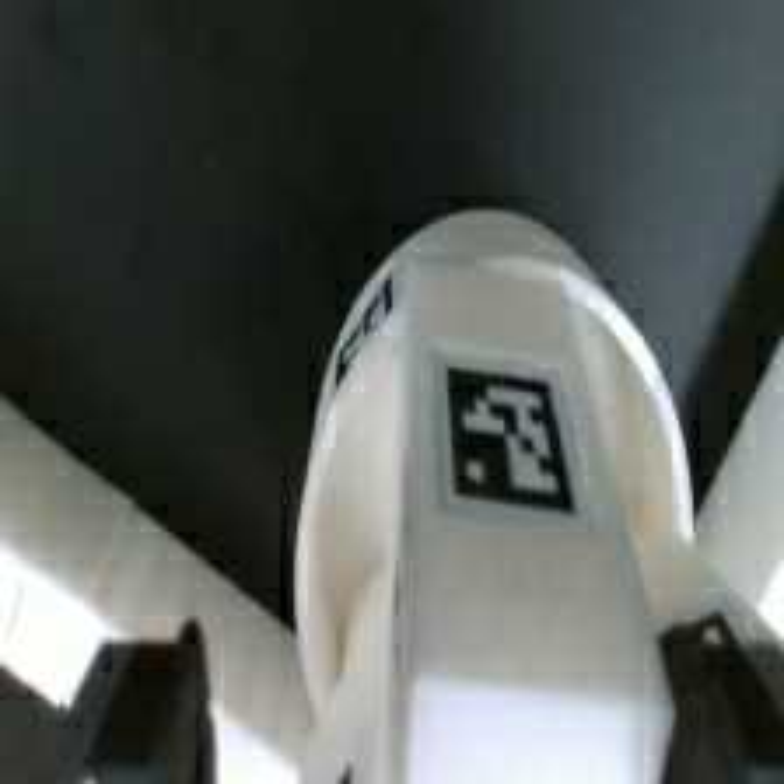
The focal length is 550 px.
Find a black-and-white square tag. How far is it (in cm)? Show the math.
Position in the image: (509, 435)
Endpoints: (441, 446), (570, 439)
Size in pixels = √((570 - 441)² + (446 - 439)²) = 129 px
Actual size ≈ 2.4 cm
Distance = focal length × actual size / size in pixels = 550 × 2.4 / 129 = 10.2 cm
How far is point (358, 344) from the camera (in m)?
0.14
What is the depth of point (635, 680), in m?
0.08
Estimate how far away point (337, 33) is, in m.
0.14
